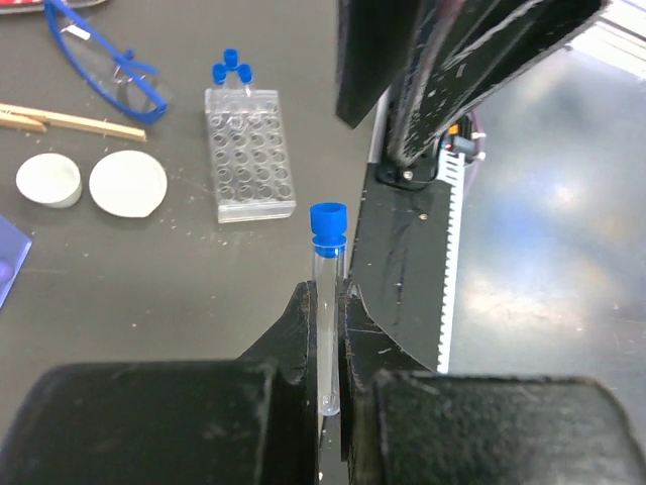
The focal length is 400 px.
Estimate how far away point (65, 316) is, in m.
0.341
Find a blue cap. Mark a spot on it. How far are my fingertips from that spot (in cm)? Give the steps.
Where the fingertips would meet: at (330, 294), depth ~ 14.9 cm
Blue cap: at (328, 217), depth ~ 13.2 cm
Ahead = object depth - fingertip depth = 13.2 - 14.9 = -1.7 cm
Right of the fingertips ~ -0.1 cm
Down from the fingertips ~ -2.8 cm
Distance = sqrt(ahead**2 + right**2 + down**2) = sqrt((-1.7)**2 + (-0.1)**2 + (-2.8)**2) = 3.3 cm
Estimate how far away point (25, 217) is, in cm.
35.2
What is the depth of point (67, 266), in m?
0.352
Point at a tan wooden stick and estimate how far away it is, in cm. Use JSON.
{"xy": [91, 125], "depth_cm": 38.0}
